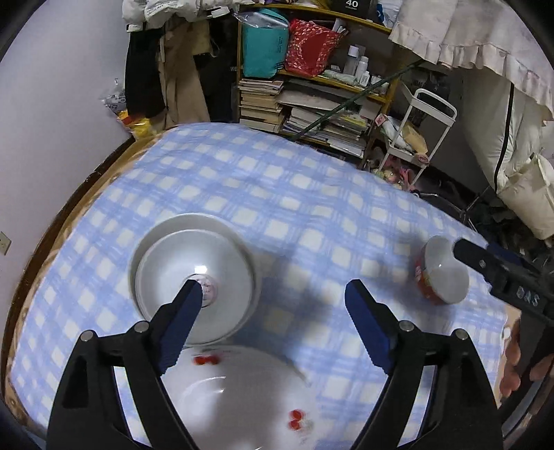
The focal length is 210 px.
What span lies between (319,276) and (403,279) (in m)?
0.134

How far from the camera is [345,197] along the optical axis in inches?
13.29

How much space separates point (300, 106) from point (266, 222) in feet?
2.602

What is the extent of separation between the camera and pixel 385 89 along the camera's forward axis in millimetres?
690

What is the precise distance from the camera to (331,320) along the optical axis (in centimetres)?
23.3

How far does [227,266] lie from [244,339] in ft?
0.283

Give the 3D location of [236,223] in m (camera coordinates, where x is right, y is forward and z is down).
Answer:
(-0.053, 0.295, -0.003)

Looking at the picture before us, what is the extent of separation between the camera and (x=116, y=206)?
295 mm

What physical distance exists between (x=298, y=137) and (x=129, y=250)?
0.844 m

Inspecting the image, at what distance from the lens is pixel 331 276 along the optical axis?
265mm

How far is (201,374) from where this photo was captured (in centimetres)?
17.7

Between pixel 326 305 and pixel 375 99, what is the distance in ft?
3.012

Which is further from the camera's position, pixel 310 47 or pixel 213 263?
pixel 310 47

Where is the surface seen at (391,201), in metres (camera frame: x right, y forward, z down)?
(0.217, 0.354, -0.045)

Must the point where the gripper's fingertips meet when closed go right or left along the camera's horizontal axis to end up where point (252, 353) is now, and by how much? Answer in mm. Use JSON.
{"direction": "left", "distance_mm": 21}

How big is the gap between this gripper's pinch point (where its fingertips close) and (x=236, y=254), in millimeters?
93

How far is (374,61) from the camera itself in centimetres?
72.0

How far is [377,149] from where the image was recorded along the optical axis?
3.311 ft

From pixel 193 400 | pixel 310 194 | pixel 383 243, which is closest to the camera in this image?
pixel 193 400

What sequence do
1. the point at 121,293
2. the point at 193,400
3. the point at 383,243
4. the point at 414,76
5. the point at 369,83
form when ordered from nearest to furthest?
the point at 193,400 → the point at 121,293 → the point at 383,243 → the point at 414,76 → the point at 369,83

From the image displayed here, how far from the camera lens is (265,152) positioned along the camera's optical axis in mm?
388

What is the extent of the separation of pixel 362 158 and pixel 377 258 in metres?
0.822

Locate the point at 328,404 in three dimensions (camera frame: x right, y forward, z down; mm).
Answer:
(63, 176, 207)

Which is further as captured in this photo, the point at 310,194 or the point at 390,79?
the point at 390,79

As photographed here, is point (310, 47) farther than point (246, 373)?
Yes

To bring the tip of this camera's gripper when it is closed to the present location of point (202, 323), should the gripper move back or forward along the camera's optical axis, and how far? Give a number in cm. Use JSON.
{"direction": "forward", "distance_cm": 7.0}

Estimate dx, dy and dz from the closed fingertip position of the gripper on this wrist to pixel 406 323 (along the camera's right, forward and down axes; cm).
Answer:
(5.4, -6.3, 0.5)
